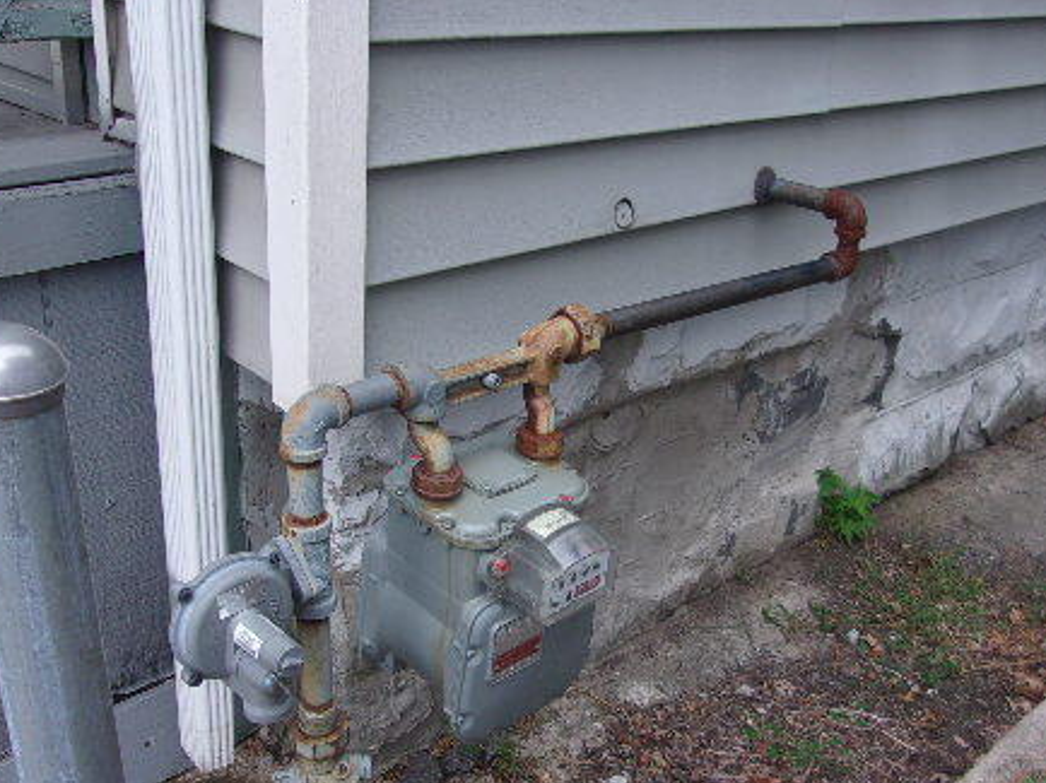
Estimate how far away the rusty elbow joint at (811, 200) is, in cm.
179.1
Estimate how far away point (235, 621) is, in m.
1.114
